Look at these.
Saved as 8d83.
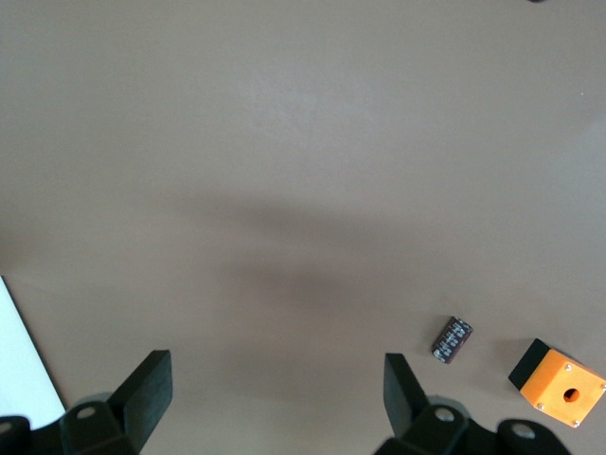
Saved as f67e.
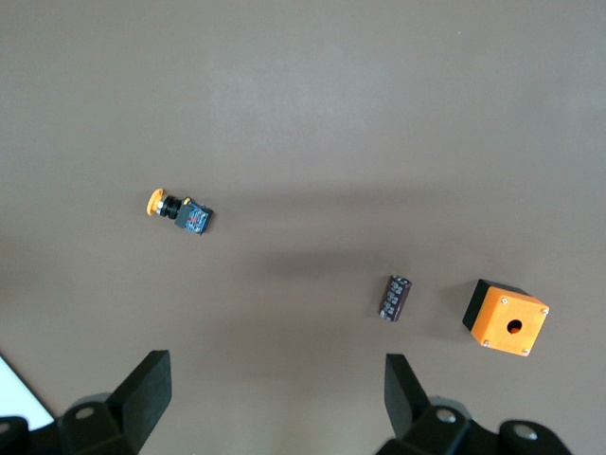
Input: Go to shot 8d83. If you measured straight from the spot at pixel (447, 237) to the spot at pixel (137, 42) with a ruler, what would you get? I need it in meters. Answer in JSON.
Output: {"answer_m": 0.471}
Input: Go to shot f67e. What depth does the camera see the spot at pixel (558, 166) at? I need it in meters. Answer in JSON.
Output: {"answer_m": 0.503}
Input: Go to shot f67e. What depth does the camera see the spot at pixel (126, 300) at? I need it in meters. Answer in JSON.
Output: {"answer_m": 0.550}
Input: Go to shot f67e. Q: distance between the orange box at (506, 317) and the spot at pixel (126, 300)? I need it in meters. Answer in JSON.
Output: {"answer_m": 0.546}
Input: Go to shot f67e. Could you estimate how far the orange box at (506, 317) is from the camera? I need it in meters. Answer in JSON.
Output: {"answer_m": 0.490}
